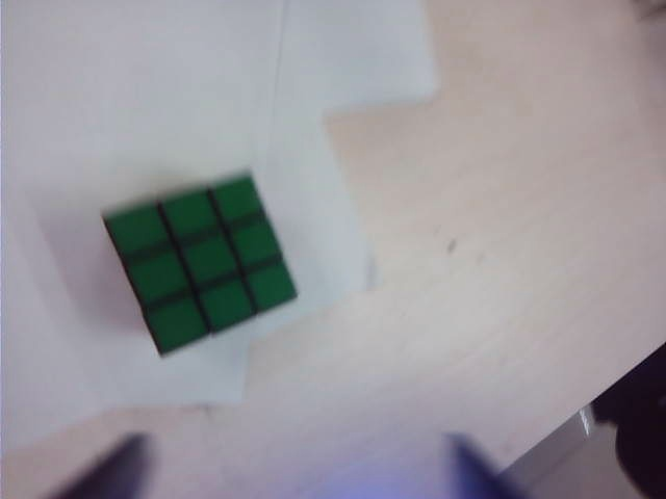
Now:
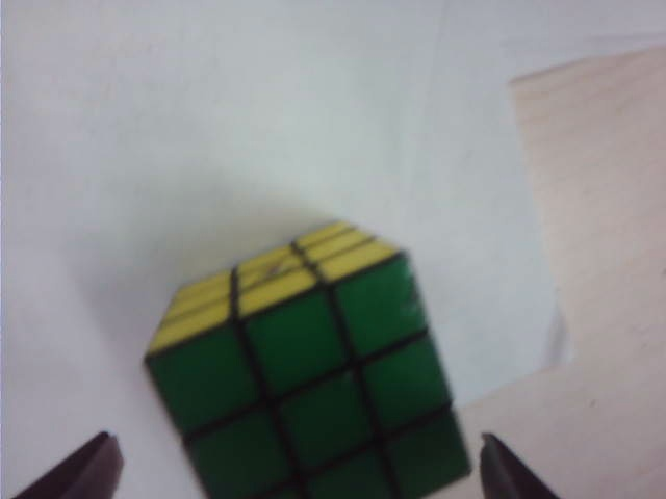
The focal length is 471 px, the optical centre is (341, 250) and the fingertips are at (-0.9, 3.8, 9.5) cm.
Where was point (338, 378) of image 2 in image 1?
[216, 236]
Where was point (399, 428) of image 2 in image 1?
[252, 267]
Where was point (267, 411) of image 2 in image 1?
[175, 250]
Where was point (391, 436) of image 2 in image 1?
[248, 271]
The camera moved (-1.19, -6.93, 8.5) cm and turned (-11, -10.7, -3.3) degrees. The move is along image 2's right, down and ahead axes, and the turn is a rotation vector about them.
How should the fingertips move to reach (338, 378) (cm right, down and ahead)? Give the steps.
Same point in image 1: (216, 236)
Lens distortion: small
With the camera's turn undone = (216, 236) rotated by (11, 10.7, 3.3) degrees = (309, 141)
Disparity in y = 141 - 378 = -237 px
Pixels from centre = 141 - 250 = -109 px
Depth = (focal length × move down - pixels from centre × move ahead) / disparity = (471 × (-6.93) - (-109) × 8.5) / (-237) = (-3264.03 - (-926.5)) / (-237) = -2337.53 / (-237) = 9.9 cm
Right of the camera = (x - centre x) × depth / focal length = (338 - 341) × 9.9 / 471 = -0.1 cm
Down from the camera = (y - centre y) × depth / focal length = (378 - 250) × 9.9 / 471 = 2.7 cm
From the fingertips = (right, down, depth) - fingertips = (-0.1, 2.7, 9.9) - (-0.9, 3.8, 9.5) = (0.8, -1.1, 0.4) cm
Would closing now pinch that exact spot? maybe
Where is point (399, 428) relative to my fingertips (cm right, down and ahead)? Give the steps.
Same point in image 1: (252, 267)
Lens distortion: small
With the camera's turn undone = (252, 267) rotated by (11, 10.7, 3.3) degrees = (342, 174)
Disparity in y = 174 - 428 = -254 px
Pixels from centre = 174 - 250 = -76 px
Depth = (focal length × move down - pixels from centre × move ahead) / disparity = (471 × (-6.93) - (-76) × 8.5) / (-254) = (-3264.03 - (-646)) / (-254) = -2618.03 / (-254) = 10.3 cm
Right of the camera = (x - centre x) × depth / focal length = (399 - 341) × 10.3 / 471 = 1.3 cm
Down from the camera = (y - centre y) × depth / focal length = (428 - 250) × 10.3 / 471 = 3.9 cm
From the fingertips = (right, down, depth) - fingertips = (1.3, 3.9, 10.3) - (-0.9, 3.8, 9.5) = (2.2, 0.1, 0.8) cm
Would closing now pinch that exact spot? maybe
